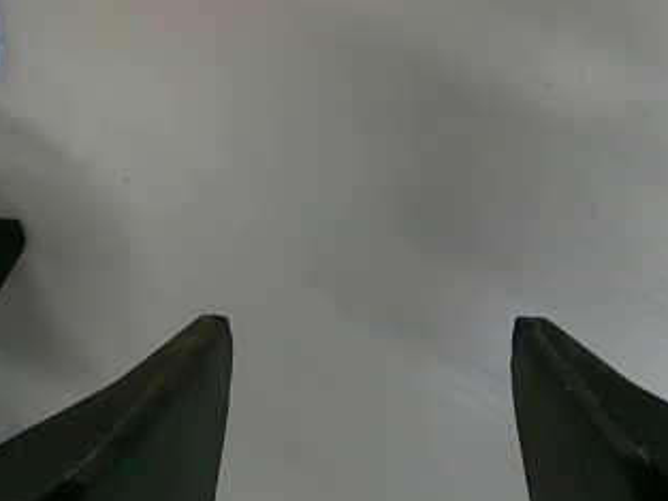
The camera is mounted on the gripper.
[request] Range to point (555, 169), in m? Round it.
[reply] 0.26 metres
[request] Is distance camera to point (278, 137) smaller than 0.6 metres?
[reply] Yes
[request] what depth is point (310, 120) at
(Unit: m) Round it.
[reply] 0.29 metres
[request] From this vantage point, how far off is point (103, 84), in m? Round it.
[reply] 0.32 metres
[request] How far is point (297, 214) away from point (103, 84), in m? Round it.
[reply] 0.09 metres
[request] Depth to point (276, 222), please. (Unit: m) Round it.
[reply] 0.30 metres
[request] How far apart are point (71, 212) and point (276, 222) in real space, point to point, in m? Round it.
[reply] 0.09 metres
